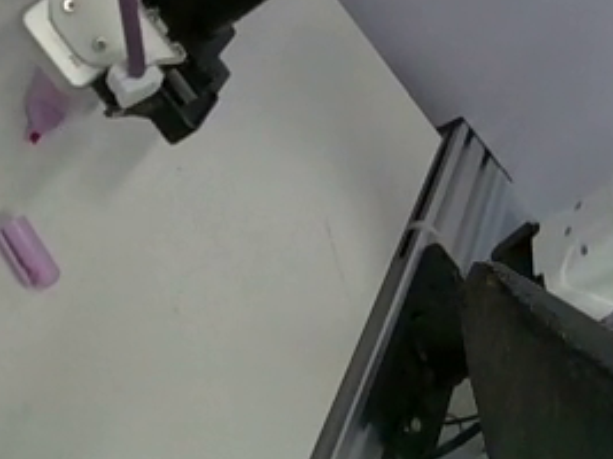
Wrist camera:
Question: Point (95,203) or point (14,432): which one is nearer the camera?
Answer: point (14,432)

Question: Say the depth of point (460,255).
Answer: 83.3 cm

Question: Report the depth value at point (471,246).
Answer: 85.3 cm

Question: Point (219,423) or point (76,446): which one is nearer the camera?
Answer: point (76,446)

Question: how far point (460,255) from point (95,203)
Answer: 40.1 cm

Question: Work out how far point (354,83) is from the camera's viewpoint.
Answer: 80.6 cm

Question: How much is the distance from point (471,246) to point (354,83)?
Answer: 18.9 cm

